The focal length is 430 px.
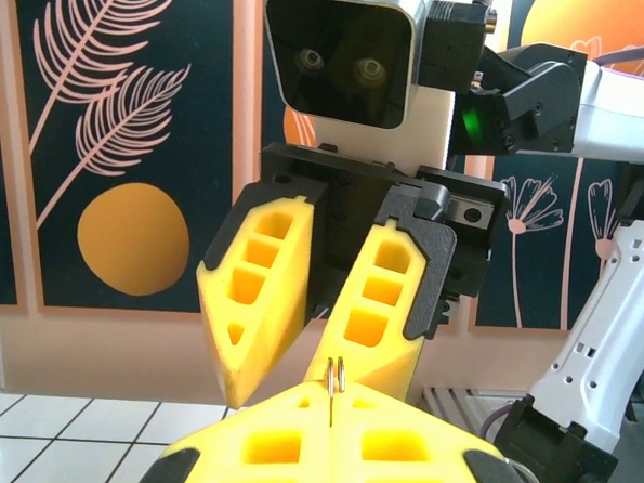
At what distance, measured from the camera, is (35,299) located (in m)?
0.69

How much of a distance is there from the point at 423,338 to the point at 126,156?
2.118 ft

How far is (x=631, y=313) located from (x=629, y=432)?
0.39 meters

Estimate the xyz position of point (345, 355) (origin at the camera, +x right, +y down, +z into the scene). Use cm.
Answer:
(0.6, 2.9, 11.0)

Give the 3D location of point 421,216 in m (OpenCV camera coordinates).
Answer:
(0.032, -0.008, 0.139)

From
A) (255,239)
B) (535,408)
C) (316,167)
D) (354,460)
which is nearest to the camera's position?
(354,460)

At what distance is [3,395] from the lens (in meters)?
0.62

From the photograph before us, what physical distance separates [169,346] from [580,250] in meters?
0.68

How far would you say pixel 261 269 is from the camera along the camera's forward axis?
0.423 feet

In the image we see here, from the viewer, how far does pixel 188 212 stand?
2.184ft

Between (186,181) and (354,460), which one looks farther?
(186,181)

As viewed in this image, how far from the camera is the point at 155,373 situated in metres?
0.70

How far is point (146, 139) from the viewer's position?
646mm

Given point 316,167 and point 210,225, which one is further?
point 210,225

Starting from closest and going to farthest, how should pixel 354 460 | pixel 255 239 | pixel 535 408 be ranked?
1. pixel 354 460
2. pixel 255 239
3. pixel 535 408

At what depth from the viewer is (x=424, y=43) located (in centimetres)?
11.7

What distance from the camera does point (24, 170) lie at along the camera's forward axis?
0.66m

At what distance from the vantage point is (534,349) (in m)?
0.69

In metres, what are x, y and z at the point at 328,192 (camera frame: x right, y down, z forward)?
(0.002, -0.018, 0.158)

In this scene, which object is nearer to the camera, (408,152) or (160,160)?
(408,152)

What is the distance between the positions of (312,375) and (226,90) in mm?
600

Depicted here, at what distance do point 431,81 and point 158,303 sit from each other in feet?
2.15

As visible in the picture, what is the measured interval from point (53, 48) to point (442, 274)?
0.71 m
